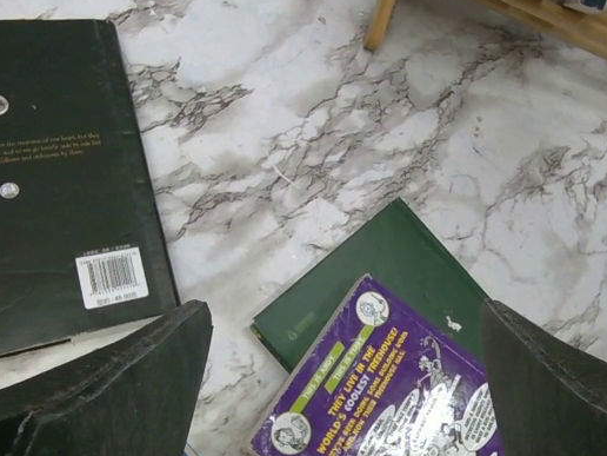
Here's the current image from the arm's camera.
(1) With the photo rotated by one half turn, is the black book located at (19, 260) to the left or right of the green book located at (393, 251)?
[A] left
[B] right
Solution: B
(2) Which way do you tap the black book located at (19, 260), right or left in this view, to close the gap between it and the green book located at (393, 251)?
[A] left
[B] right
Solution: B
